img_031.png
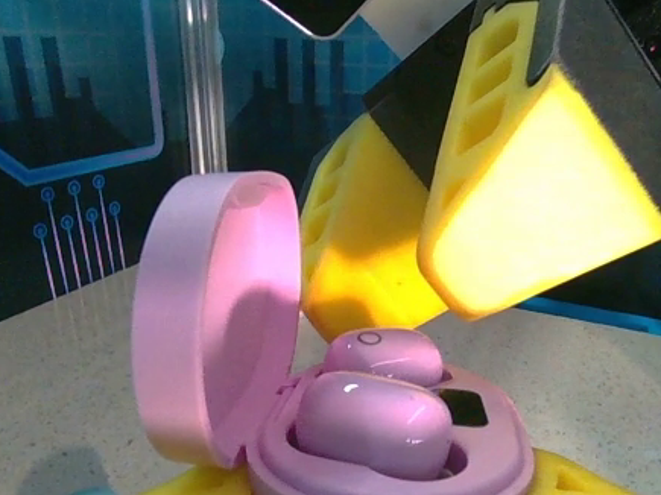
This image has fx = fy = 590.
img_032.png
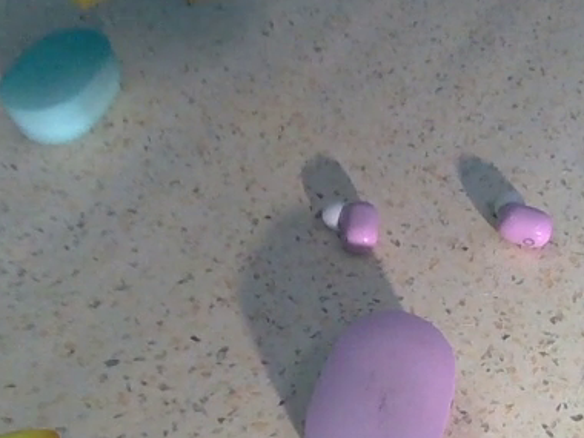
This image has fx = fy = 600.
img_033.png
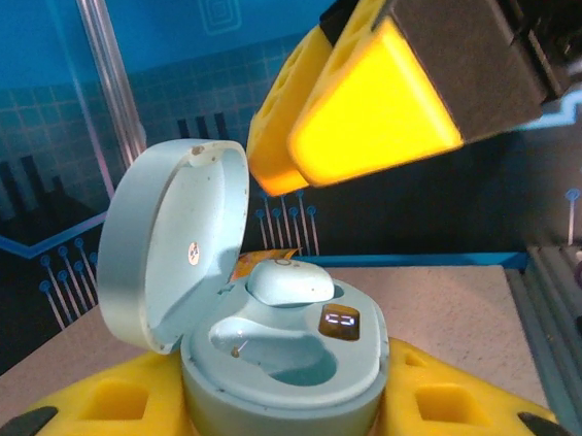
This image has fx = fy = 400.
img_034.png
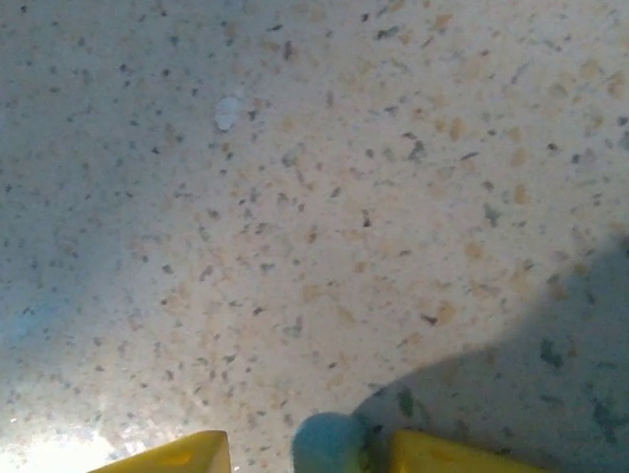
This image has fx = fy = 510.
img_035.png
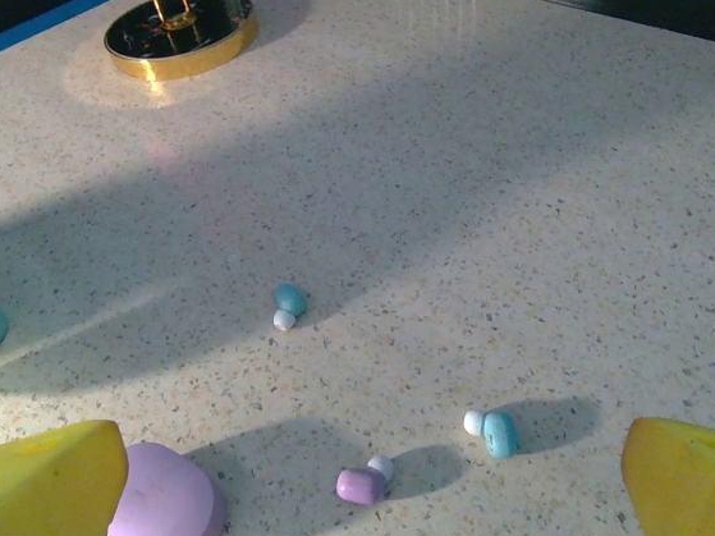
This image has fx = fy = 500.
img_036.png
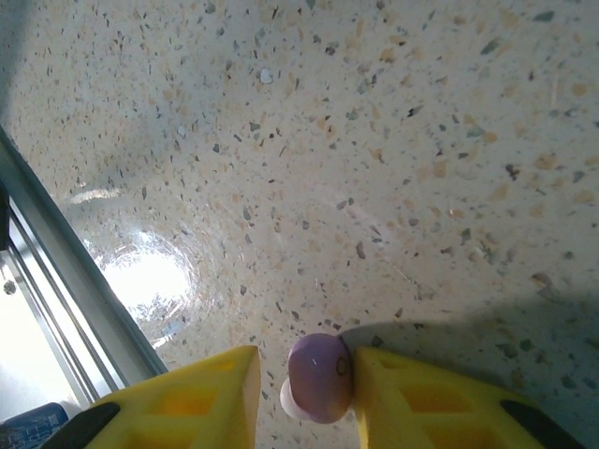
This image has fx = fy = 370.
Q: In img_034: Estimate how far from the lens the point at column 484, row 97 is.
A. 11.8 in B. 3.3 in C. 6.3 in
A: B
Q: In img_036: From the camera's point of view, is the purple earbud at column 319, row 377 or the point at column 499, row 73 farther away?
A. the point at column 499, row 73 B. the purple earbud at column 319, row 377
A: B
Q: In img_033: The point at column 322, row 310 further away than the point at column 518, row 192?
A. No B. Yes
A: A
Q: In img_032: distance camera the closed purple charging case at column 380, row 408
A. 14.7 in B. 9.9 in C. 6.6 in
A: C
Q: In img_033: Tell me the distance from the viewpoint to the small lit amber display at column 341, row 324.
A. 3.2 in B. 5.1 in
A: A
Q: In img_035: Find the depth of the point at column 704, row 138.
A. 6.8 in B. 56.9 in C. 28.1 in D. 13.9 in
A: D
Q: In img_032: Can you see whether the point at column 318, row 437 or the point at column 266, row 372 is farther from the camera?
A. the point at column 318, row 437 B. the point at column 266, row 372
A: B
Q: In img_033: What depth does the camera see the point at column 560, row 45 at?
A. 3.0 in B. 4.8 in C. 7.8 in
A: B
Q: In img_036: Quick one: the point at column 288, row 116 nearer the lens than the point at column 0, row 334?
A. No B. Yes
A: B
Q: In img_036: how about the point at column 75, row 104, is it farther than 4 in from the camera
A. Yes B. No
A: A
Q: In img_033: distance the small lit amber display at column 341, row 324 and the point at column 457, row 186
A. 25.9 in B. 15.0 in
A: A
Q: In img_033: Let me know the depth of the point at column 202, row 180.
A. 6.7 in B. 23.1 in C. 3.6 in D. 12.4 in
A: C
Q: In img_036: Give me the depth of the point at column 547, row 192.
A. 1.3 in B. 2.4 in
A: B
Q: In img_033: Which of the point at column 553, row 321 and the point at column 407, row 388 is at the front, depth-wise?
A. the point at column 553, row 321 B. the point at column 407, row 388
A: B
